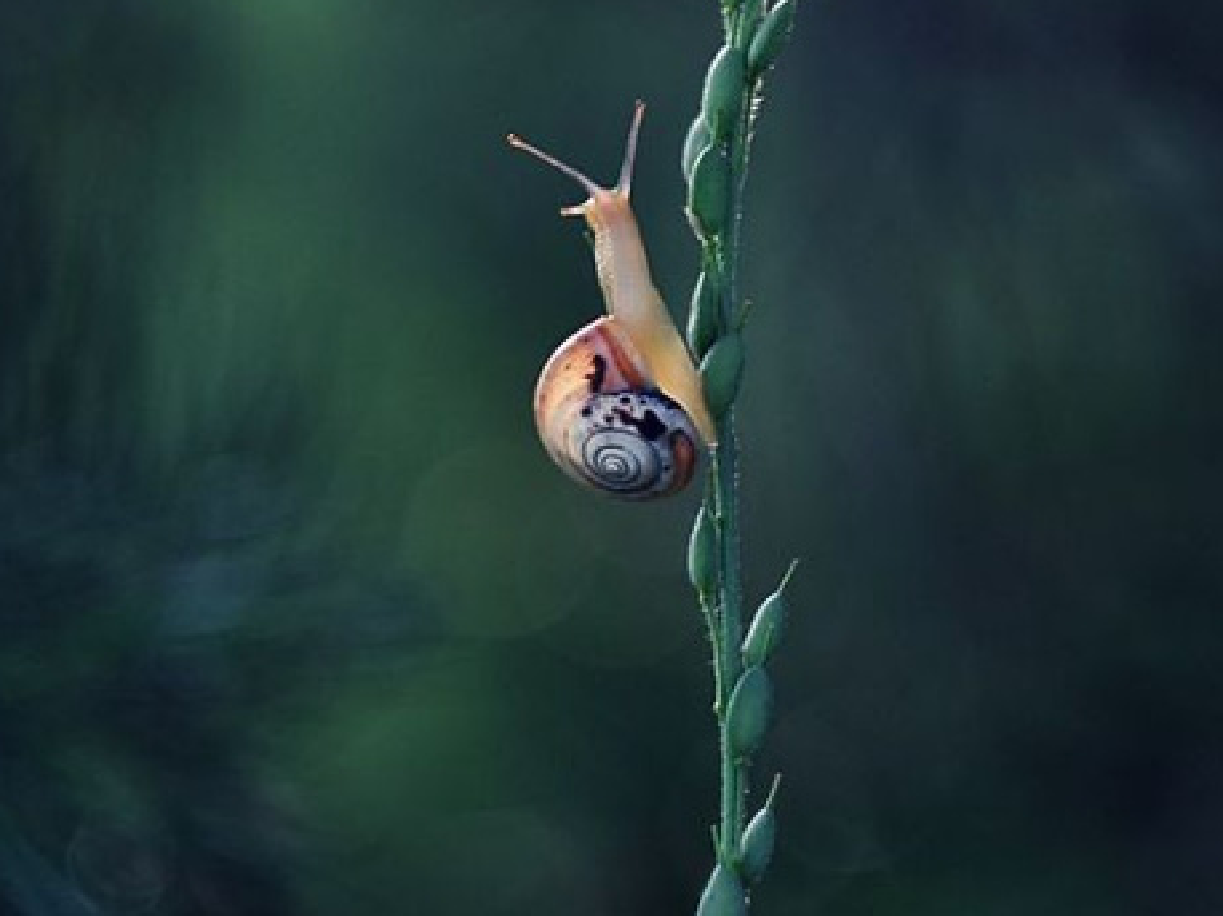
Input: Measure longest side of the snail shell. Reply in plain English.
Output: Best guess, 1.3 cm.
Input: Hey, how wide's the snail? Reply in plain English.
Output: Maybe 1.0 cm.
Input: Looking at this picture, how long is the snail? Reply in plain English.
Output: Approximately 2.7 cm.
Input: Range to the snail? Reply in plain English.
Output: I'd say 30.8 cm.
